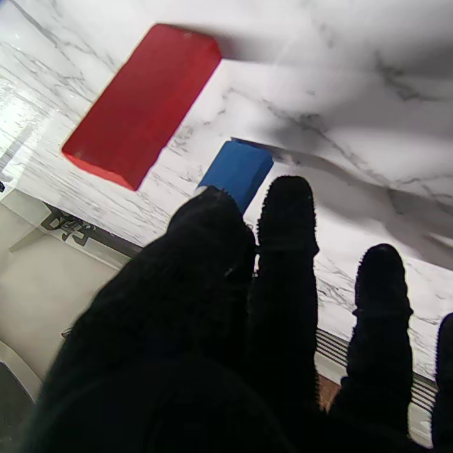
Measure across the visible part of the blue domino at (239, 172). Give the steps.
Real size ≈ 1.8 cm
Endpoints: (215, 158), (260, 184)
Size in the image = √((260 - 215)² + (184 - 158)²) = 52 px
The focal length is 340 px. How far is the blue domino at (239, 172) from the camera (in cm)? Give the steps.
Distance = focal length · real size / size in the image = 340 · 1.8 / 52 = 11.8 cm
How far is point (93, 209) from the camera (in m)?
0.501
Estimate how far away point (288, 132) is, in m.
0.108
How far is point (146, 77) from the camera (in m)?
0.085
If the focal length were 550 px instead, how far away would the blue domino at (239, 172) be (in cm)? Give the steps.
Distance = focal length · real size / size in the image = 550 · 1.8 / 52 = 19.0 cm
